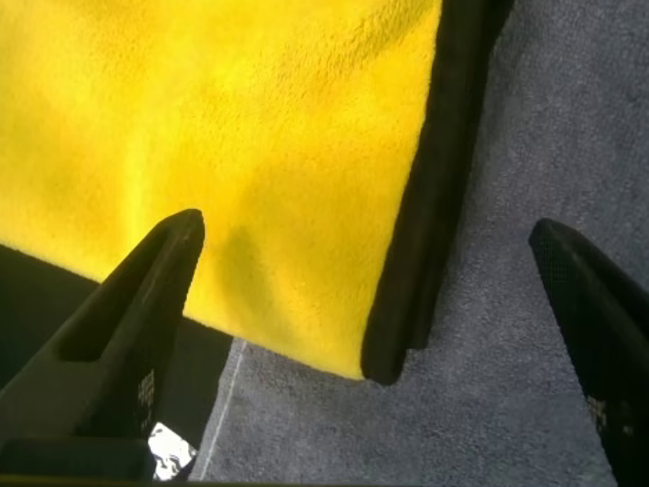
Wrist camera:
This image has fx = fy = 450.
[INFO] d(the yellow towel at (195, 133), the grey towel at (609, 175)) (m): 0.136
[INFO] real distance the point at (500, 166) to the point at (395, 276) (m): 0.051
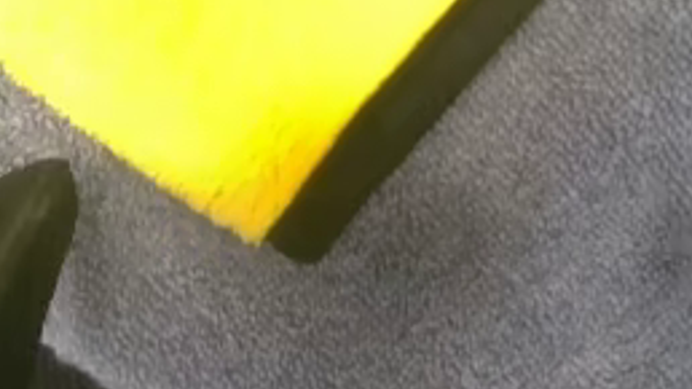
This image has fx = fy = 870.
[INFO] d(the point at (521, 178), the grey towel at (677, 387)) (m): 0.056
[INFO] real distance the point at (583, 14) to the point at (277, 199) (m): 0.058
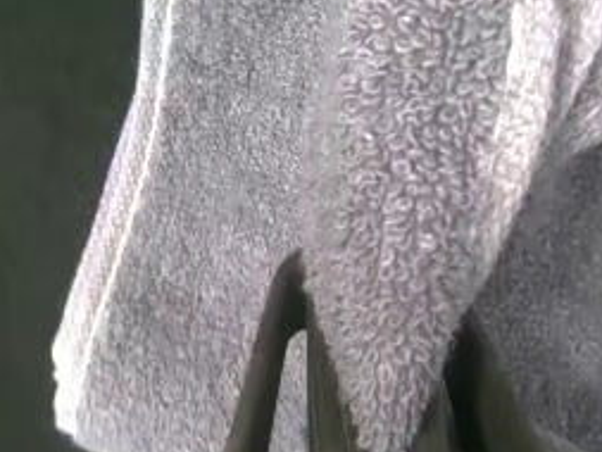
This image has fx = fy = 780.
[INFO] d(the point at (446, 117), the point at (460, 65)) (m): 0.008
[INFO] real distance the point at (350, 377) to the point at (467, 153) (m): 0.036
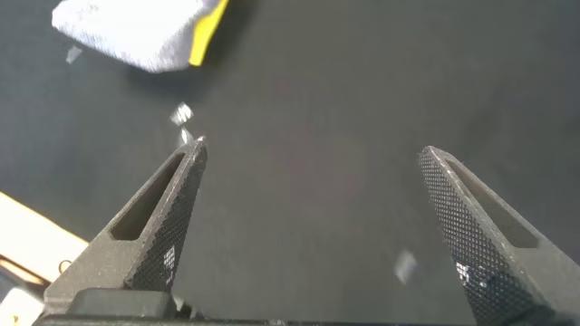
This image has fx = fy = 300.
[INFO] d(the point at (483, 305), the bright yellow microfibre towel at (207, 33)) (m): 0.411
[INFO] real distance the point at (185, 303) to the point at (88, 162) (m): 0.240
